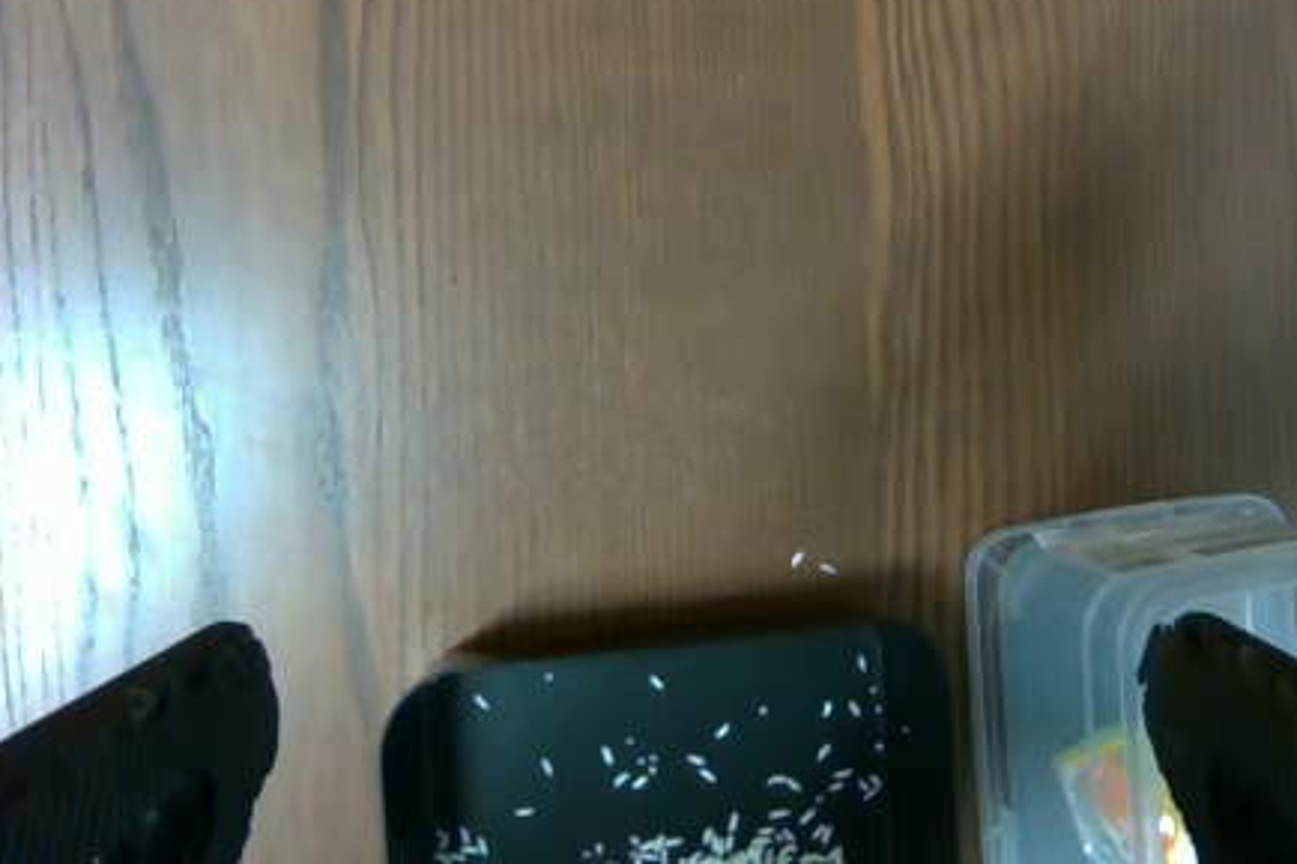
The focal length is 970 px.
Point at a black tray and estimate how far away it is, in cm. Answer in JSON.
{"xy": [838, 689], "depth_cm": 36.4}
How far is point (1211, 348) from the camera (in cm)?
40.1
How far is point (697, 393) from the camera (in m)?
0.358
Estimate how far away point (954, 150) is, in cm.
37.9
